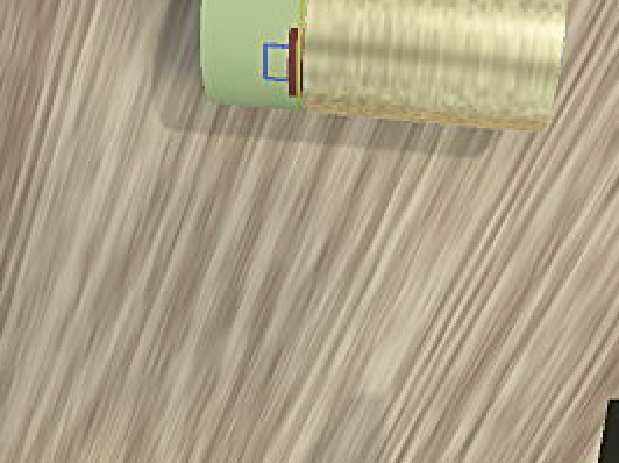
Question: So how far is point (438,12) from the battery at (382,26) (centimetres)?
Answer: 0.8 cm

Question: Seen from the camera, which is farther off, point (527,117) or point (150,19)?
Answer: point (150,19)

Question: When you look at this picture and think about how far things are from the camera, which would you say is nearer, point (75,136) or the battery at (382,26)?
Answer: the battery at (382,26)

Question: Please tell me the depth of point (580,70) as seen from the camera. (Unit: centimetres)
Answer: 16.9 cm

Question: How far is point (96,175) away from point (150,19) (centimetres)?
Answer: 3.0 cm

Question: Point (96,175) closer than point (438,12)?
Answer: nope

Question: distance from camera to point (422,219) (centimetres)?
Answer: 18.2 cm

